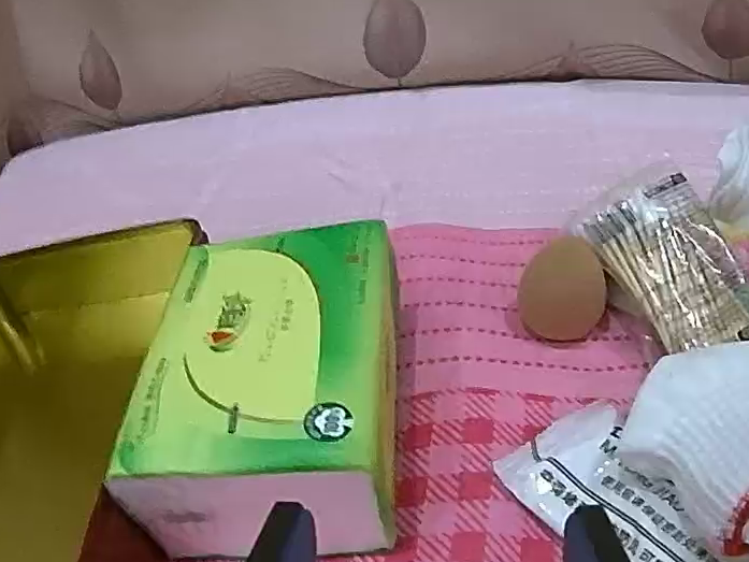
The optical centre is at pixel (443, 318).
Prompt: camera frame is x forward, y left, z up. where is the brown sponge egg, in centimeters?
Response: (29.5, -5.7, 2.0)

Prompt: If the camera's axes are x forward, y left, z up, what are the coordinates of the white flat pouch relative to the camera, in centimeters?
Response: (21.3, -7.3, -6.8)

